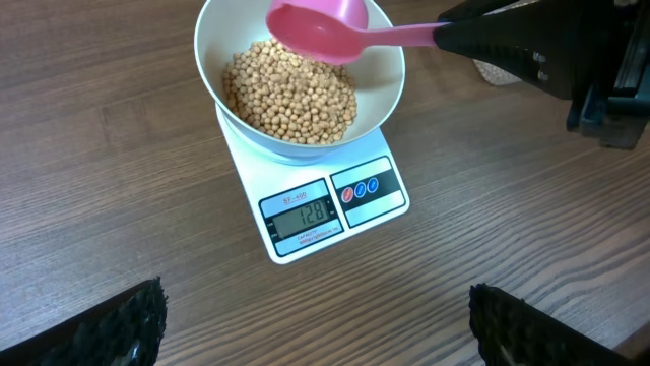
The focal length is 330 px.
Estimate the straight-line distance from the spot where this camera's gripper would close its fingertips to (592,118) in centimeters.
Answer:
15.1

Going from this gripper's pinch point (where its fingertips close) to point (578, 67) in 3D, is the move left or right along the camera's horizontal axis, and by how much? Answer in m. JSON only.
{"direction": "right", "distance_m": 0.112}

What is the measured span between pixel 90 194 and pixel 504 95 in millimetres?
480

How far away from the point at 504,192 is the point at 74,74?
1.553 ft

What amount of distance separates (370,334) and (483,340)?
9.35 inches

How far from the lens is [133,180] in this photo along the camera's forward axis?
301mm

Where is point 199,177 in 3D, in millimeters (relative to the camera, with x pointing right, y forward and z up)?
(-121, 315, 6)

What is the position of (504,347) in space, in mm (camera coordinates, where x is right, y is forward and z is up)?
(46, 83, -42)

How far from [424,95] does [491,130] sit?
0.096 metres

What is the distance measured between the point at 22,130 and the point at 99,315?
1.063 feet

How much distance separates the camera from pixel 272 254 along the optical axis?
0.973 feet

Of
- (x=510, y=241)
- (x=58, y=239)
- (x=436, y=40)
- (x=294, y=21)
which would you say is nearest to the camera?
(x=436, y=40)

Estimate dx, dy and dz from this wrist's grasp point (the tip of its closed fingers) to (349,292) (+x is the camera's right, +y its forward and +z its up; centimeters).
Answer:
(2.4, 22.2, -7.1)

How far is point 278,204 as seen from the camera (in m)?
0.303

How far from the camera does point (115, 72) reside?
1.067 feet

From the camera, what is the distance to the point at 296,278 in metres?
0.310

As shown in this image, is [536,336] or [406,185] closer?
[536,336]

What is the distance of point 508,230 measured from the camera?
14.72 inches

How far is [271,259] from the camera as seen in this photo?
30.9cm

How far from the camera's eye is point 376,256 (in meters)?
0.332

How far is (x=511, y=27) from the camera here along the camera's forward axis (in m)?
0.150

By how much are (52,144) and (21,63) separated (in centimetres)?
8.9

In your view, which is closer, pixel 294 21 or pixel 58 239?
pixel 294 21

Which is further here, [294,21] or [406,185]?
[406,185]

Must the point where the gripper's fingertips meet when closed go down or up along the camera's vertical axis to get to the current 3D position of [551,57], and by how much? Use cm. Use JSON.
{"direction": "up", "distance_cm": 9.1}

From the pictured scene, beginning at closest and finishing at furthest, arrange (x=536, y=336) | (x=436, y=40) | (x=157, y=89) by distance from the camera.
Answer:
(x=536, y=336)
(x=436, y=40)
(x=157, y=89)

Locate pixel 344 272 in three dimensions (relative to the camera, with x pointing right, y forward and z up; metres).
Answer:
(0.018, 0.321, -0.087)
